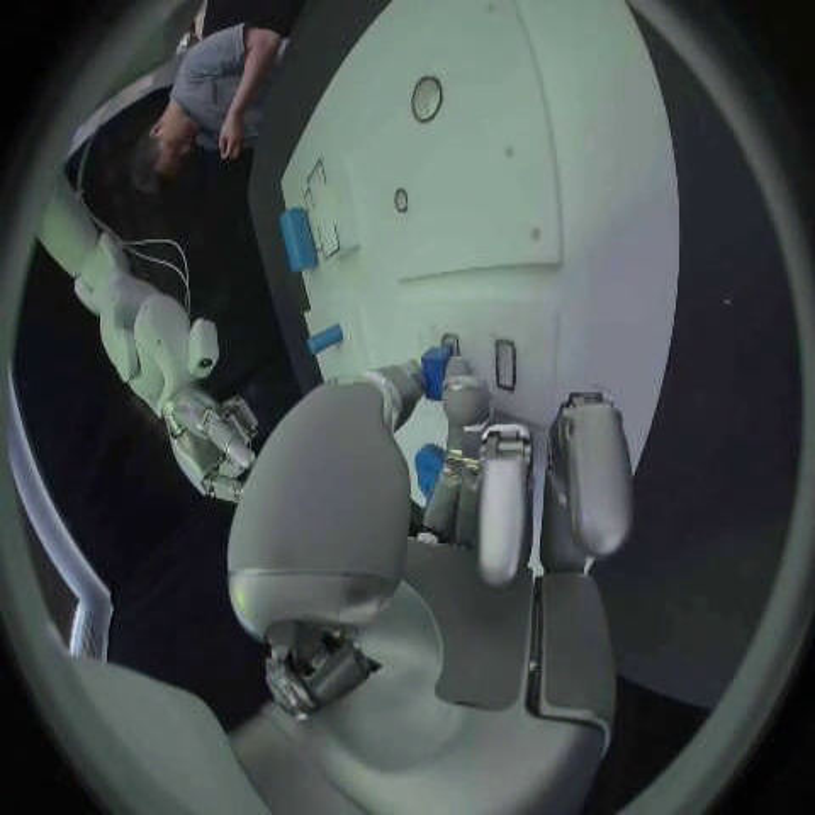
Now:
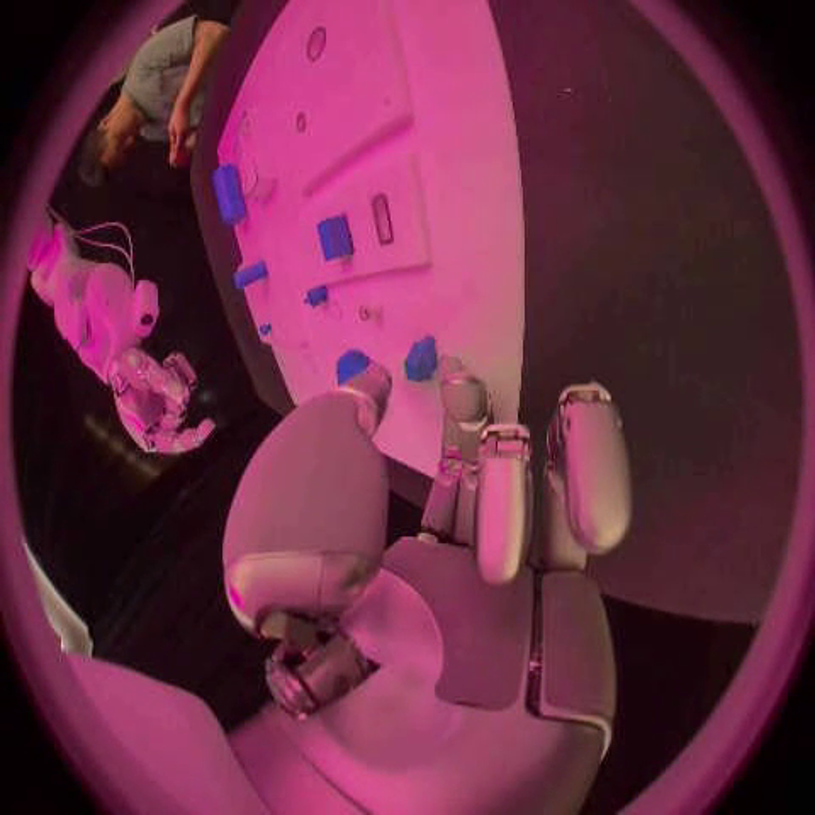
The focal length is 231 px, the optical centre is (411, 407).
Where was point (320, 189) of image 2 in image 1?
[422, 286]
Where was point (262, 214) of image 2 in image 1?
[339, 275]
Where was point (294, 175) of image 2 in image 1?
[387, 255]
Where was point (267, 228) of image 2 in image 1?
[345, 291]
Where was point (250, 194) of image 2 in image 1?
[328, 256]
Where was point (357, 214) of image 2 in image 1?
[473, 343]
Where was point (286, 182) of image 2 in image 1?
[373, 256]
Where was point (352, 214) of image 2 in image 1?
[466, 340]
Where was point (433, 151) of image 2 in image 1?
[579, 316]
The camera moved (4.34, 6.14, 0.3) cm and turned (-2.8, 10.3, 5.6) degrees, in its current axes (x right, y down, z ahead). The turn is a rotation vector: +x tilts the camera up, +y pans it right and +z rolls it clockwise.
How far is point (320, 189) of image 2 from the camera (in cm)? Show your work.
Same point in image 1: (422, 286)
Lens distortion: too large to triangulate
Depth by eye ≈ 13.5 cm
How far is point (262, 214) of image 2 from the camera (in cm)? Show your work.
Same point in image 1: (339, 275)
Lens distortion: too large to triangulate
Depth by eye ≈ 18.7 cm
